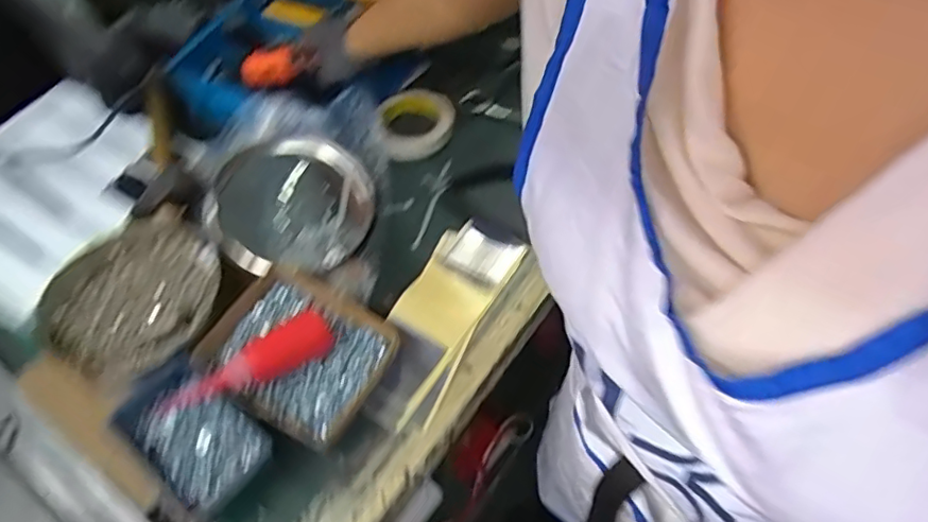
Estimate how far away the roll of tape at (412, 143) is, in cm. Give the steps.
Opposite edges: (378, 116), (456, 116)
True span: about 10.5 cm
Span in the image = 456 - 378 = 78 px
Focal length: about 610 px
Distance = focal length * true span / span in the image = 610 * 10.5 / 78 = 82.1 cm
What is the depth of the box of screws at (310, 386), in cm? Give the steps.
Opposite edges: (228, 308), (365, 401)
True span: about 17.1 cm
Span in the image = sqrt((365 - 228)^2 + (401 - 308)^2) = 166 px
Distance = focal length * true span / span in the image = 610 * 17.1 / 166 = 62.8 cm
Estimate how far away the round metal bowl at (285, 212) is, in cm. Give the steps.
Opposite edges: (215, 201), (377, 201)
True span: about 19.6 cm
Span in the image = 377 - 215 = 162 px
Distance = focal length * true span / span in the image = 610 * 19.6 / 162 = 73.8 cm
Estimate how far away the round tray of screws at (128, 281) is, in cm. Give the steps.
Opposite edges: (62, 358), (206, 236)
True span: about 20.6 cm
Span in the image = sqrt((206 - 62)^2 + (358 - 236)^2) = 189 px
Distance = focal length * true span / span in the image = 610 * 20.6 / 189 = 66.5 cm
